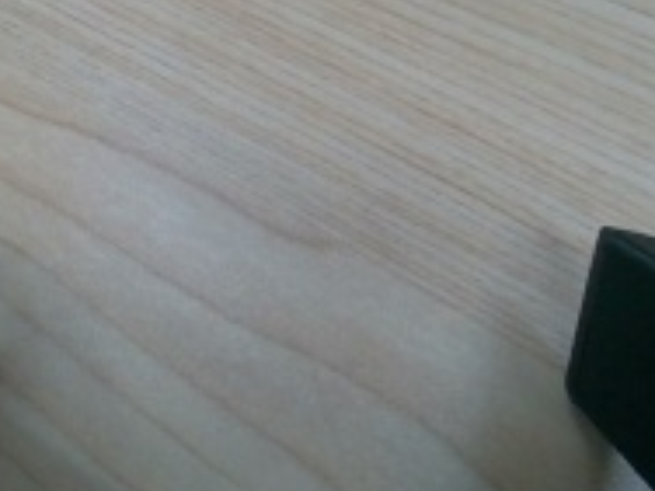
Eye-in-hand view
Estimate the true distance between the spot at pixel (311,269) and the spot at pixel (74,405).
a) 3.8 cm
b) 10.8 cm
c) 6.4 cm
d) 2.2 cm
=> a)
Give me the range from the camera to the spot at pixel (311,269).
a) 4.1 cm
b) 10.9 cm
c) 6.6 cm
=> b)
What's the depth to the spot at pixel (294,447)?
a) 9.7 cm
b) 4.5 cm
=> a)
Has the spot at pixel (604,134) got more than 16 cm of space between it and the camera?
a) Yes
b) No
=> b)
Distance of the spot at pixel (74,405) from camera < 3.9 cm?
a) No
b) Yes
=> a)
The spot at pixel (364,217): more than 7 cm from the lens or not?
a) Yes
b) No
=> a)
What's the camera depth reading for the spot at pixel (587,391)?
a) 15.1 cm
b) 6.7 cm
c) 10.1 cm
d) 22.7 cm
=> c)
